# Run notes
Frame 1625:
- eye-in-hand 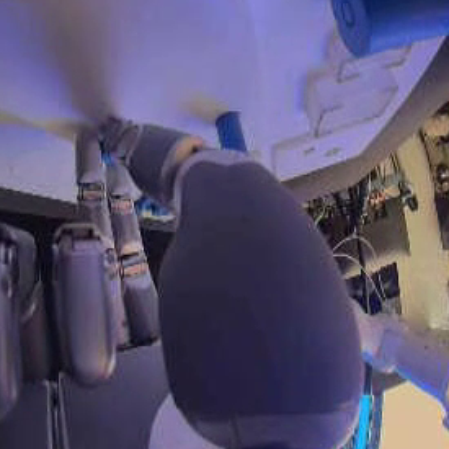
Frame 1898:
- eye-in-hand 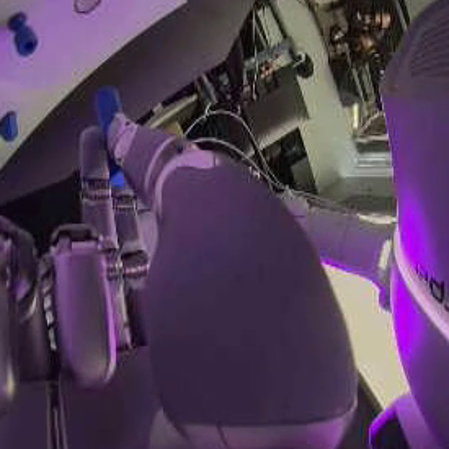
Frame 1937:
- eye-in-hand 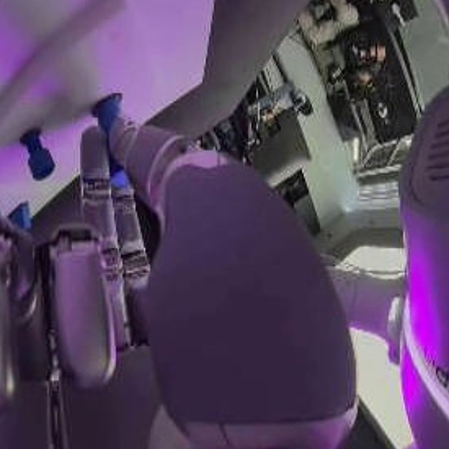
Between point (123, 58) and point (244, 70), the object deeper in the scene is point (244, 70).
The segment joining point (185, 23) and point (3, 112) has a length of 102 millimeters.
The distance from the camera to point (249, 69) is 295 millimeters.
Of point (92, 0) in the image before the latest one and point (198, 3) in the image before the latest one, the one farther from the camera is point (198, 3) in the image before the latest one.
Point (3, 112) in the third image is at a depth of 53 millimeters.
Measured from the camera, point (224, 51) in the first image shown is 95 millimeters away.
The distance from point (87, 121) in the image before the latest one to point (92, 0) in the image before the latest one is 252 millimeters.
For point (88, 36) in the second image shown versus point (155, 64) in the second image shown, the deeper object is point (155, 64) in the second image shown.
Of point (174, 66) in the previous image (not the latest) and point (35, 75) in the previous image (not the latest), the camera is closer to point (35, 75) in the previous image (not the latest).
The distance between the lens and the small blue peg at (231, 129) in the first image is 128 millimeters.
